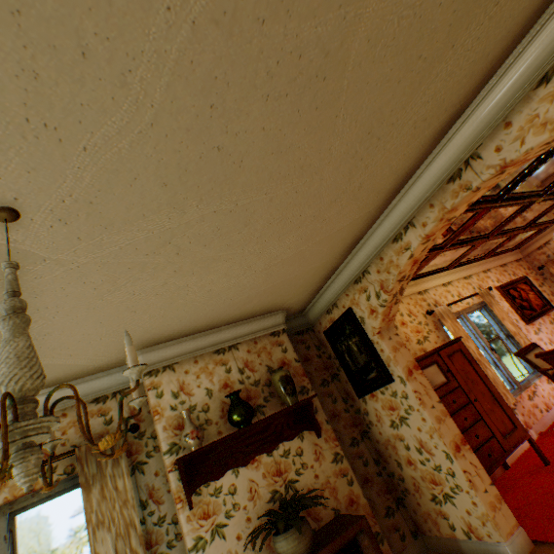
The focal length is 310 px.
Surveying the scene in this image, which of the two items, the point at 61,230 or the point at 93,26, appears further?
the point at 61,230

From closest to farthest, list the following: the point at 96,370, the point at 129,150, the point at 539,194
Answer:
the point at 129,150
the point at 96,370
the point at 539,194

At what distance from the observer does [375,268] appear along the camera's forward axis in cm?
348

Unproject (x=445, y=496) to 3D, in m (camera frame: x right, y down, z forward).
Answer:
(1.78, 2.31, 3.22)

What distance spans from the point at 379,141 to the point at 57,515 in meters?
69.9

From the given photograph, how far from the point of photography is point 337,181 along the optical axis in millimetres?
2390

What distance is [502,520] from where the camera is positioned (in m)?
2.85

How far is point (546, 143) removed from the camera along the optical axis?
208cm

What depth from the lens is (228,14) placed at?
3.99 feet

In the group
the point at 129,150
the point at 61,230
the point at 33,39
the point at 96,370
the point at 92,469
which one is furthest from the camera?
the point at 96,370

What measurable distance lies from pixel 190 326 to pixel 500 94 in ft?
11.1

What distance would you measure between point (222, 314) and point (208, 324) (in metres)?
0.22

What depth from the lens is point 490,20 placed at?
174 centimetres

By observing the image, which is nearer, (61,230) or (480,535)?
(61,230)

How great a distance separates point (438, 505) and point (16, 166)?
4.56m

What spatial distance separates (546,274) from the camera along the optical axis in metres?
7.78

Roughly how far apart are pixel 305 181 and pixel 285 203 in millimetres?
217

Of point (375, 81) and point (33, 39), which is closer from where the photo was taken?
point (33, 39)

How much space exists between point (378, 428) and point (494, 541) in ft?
4.65

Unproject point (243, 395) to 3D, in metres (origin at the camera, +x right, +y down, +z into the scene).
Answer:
(-0.37, 1.36, 3.56)

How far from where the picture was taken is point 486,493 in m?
2.95

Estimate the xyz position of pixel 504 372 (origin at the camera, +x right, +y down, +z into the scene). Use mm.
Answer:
(4249, 1781, 5688)

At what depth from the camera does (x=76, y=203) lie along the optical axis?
64.0 inches
